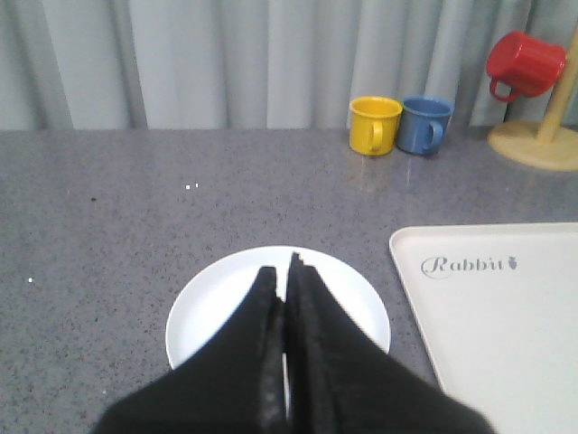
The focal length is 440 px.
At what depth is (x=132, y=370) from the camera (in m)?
0.35

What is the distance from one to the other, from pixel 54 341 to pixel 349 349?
0.38 metres

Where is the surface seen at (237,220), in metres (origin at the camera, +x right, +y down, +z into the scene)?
(-0.062, 0.027, 0.520)

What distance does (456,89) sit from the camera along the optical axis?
721 millimetres

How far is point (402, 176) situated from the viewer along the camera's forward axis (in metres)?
0.60

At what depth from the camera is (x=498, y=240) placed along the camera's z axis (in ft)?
1.59

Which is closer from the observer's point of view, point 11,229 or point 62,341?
point 62,341

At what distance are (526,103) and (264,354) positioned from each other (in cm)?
79.1

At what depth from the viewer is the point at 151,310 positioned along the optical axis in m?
0.41

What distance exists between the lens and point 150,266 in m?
0.45

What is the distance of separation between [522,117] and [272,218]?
19.49 inches

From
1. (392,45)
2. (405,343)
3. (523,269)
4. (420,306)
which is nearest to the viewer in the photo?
(405,343)

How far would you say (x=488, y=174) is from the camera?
1.999 feet

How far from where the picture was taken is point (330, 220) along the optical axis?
520 millimetres

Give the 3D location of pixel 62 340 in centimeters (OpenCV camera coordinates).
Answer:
(-19.2, 12.1, 37.7)

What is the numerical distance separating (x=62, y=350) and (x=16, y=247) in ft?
0.55

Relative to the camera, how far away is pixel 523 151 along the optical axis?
64.6 centimetres

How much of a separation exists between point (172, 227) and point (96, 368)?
185mm

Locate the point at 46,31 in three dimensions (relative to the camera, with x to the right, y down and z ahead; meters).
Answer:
(-0.348, -0.237, 0.638)

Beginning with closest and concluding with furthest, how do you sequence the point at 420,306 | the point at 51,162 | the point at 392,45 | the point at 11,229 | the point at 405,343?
the point at 405,343
the point at 420,306
the point at 11,229
the point at 51,162
the point at 392,45

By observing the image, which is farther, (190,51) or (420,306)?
(190,51)

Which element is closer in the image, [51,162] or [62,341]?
[62,341]

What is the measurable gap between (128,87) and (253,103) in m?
0.20
